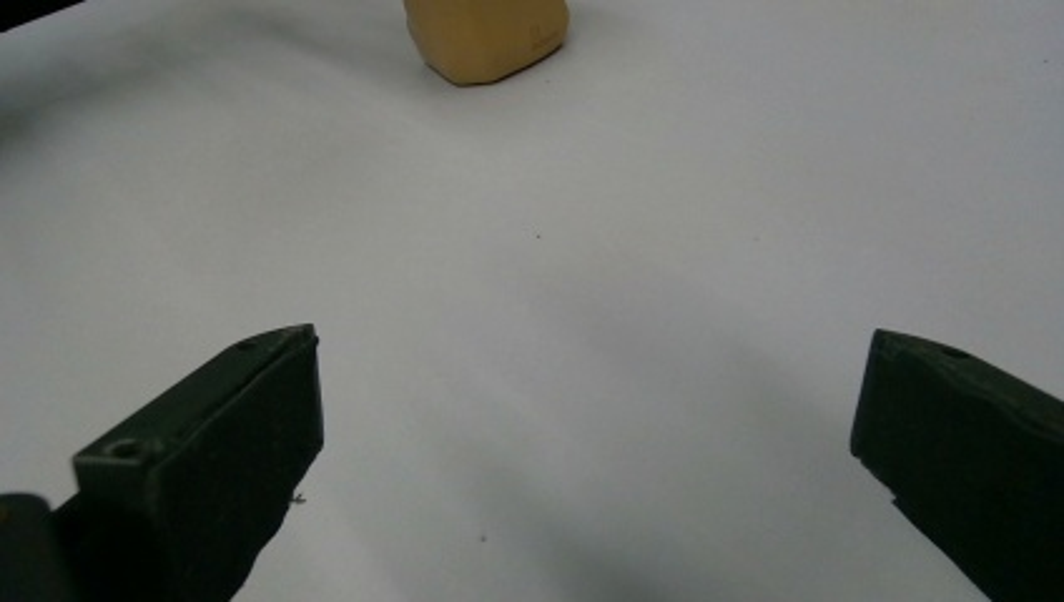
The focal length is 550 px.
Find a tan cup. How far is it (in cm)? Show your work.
Location: (483, 38)
Edge pixels: (415, 42), (563, 42)
Span in pixels = 563 - 415 = 148 px
Actual span: about 7.7 cm
Depth = focal length * actual span / span in pixels = 550 * 7.7 / 148 = 28.6 cm
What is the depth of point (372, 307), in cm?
19.9
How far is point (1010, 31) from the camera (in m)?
0.23
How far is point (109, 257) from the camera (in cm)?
24.6
